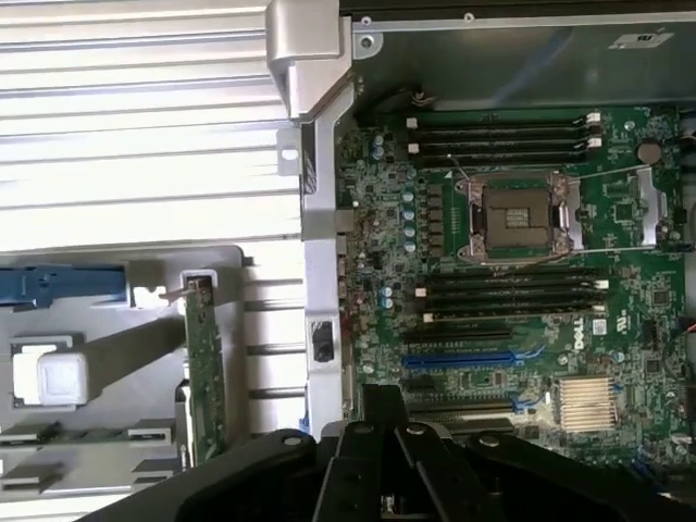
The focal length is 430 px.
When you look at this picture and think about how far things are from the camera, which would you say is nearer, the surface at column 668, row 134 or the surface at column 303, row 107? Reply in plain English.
Of the surface at column 668, row 134 and the surface at column 303, row 107, nearest the camera position is the surface at column 303, row 107.

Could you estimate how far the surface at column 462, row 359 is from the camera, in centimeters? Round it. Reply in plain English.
The distance between the camera and the surface at column 462, row 359 comes out to 36 centimetres.

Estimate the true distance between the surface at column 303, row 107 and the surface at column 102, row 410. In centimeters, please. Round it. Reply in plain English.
The straight-line distance between the surface at column 303, row 107 and the surface at column 102, row 410 is 33 centimetres.

